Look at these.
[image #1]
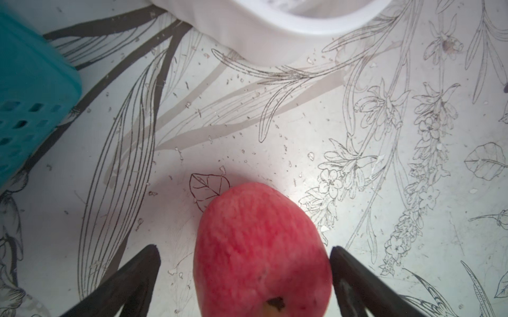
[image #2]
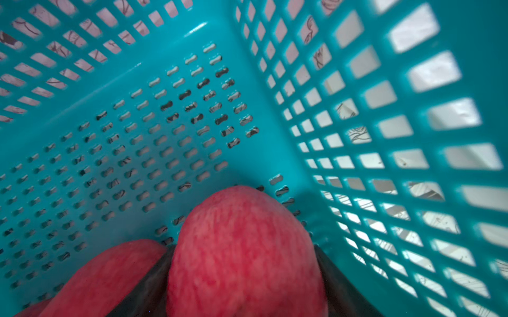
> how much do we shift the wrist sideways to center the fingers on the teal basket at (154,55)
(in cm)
6.4 cm left or so.
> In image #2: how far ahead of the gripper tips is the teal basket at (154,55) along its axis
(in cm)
Approx. 7.9 cm.
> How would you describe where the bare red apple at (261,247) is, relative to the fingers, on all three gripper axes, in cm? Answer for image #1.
Travel 0.6 cm right, 2.3 cm up and 1.3 cm back.
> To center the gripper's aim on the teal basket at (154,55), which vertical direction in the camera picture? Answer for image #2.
Head up to aim at the teal basket at (154,55).
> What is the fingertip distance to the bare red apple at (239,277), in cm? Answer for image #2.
The bare red apple at (239,277) is 3.8 cm away.
